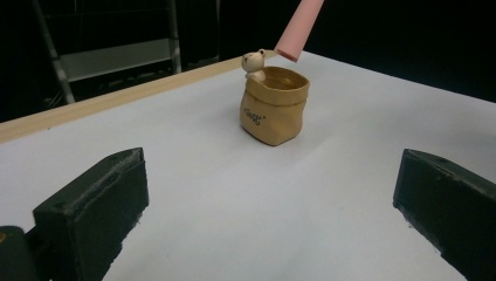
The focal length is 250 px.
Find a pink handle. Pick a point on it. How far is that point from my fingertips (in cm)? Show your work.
Where the fingertips would meet: at (269, 157), depth ≈ 11.4 cm
Pink handle: at (290, 46), depth ≈ 27.9 cm
Ahead = object depth − fingertip depth = 27.9 − 11.4 = 16.5 cm
Right of the fingertips ≈ 3.7 cm
Down from the fingertips ≈ -11.1 cm
Distance = √(ahead² + right² + down²) = √(16.5² + 3.7² + (-11.1)²) = 20.2 cm
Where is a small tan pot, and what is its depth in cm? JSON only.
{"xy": [274, 96], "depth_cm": 28.4}
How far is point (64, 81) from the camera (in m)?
1.41
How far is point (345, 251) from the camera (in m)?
0.22
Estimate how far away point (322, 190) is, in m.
0.27
